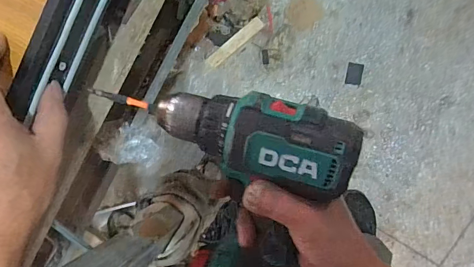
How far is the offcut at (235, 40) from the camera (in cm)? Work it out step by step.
Endpoints: (208, 66), (262, 21)
Real size ≈ 23.3 cm
Size in the image = √((262 - 208)² + (66 - 21)²) = 70 px
Focal length ≈ 360 px
Depth = focal length · real size / size in the image = 360 · 23.3 / 70 = 119.8 cm
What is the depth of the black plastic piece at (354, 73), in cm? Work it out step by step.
Endpoints: (356, 63), (352, 84)
Real size ≈ 7.2 cm
Size in the image = √((356 - 352)² + (84 - 63)²) = 21 px
Depth = focal length · real size / size in the image = 360 · 7.2 / 21 = 123.4 cm
